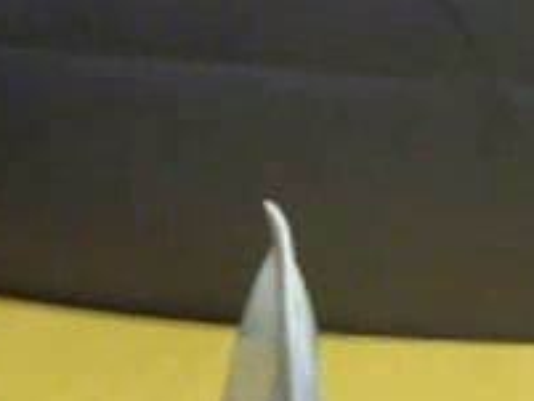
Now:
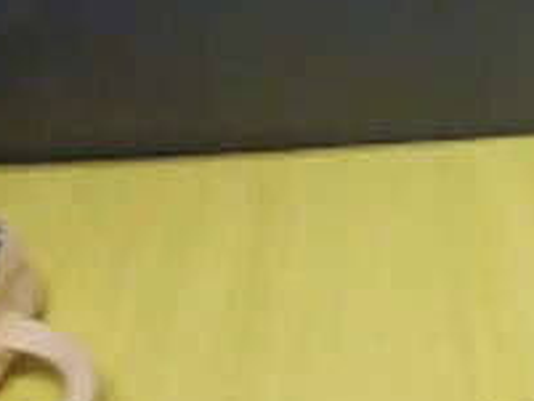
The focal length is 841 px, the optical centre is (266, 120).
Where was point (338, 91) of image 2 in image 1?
[385, 272]
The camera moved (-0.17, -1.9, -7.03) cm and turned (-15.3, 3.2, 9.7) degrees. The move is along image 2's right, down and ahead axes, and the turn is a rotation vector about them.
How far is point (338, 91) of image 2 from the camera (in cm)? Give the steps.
Same point in image 1: (385, 272)
Lens distortion: too large to triangulate
Estimated depth ≈ 57.3 cm
